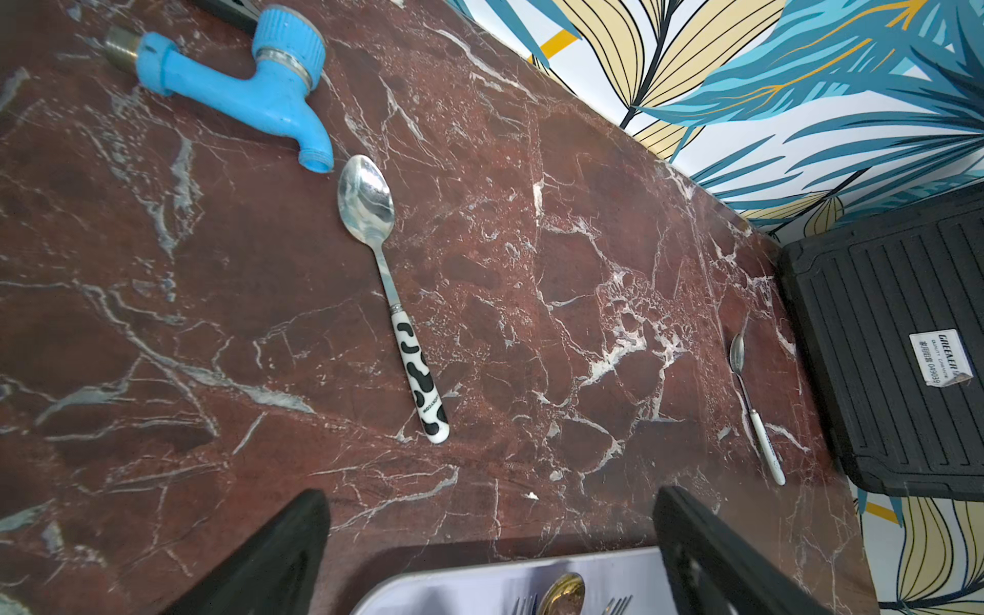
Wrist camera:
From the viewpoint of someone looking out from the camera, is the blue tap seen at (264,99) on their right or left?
left

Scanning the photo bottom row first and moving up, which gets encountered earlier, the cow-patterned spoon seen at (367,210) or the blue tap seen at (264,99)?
the cow-patterned spoon

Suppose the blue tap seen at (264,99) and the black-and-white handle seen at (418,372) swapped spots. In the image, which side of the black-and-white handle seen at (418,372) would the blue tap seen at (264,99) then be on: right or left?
right

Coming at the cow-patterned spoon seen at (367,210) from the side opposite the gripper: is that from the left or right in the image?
left

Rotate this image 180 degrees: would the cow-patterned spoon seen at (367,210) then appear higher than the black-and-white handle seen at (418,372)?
no

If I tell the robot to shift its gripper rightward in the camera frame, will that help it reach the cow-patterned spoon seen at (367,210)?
no

